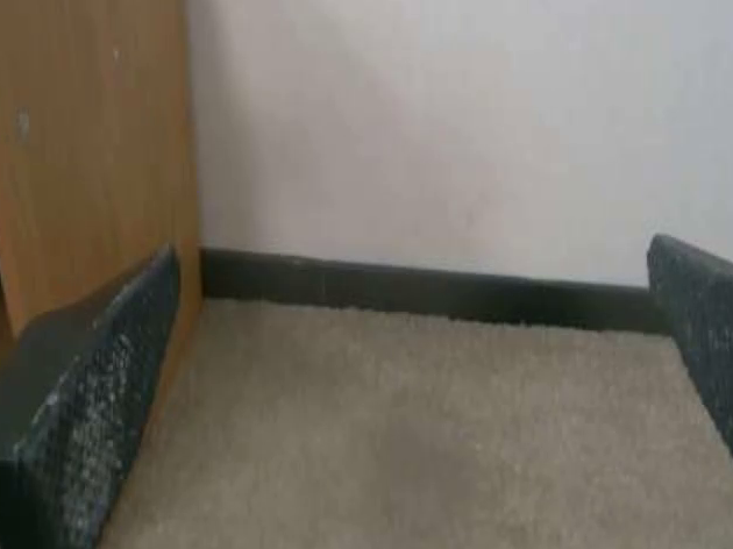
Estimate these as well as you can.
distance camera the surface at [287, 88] Approximately 64 centimetres.
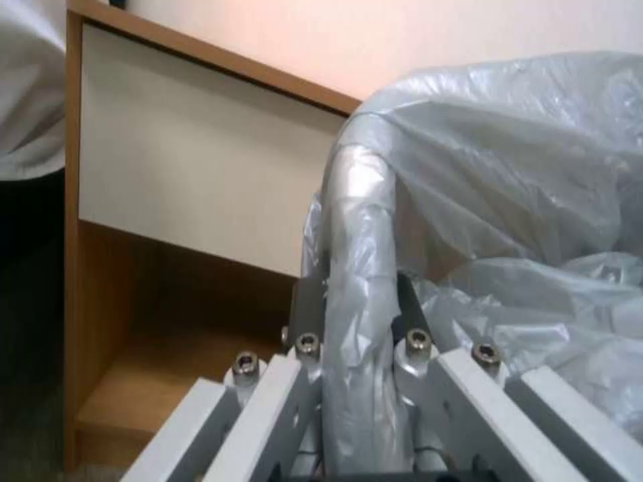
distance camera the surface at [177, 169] Approximately 34 centimetres.
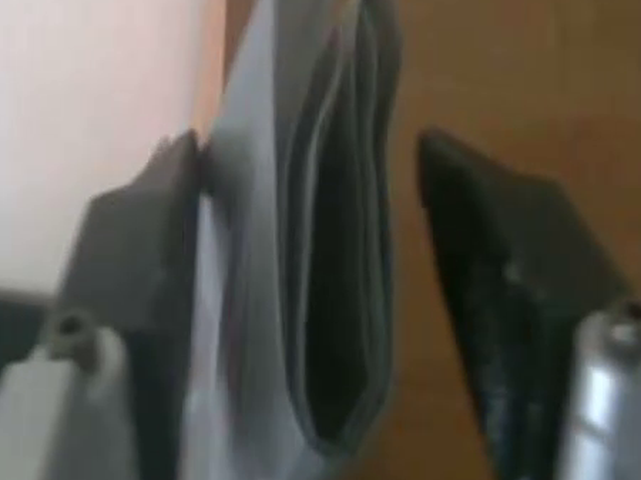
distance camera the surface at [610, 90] Approximately 22 centimetres.
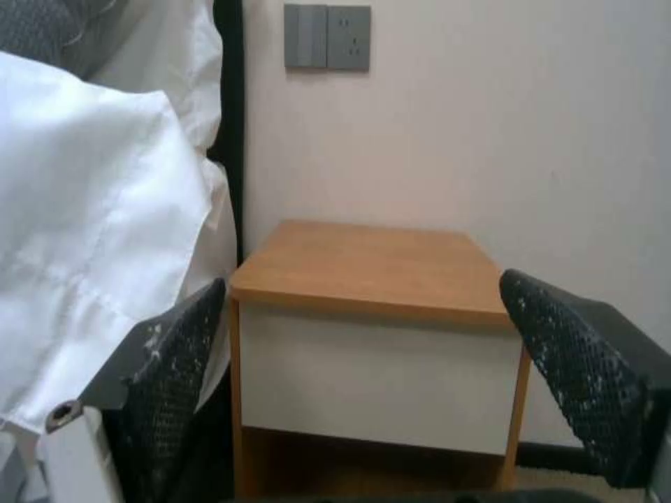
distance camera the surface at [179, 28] Approximately 54 centimetres.
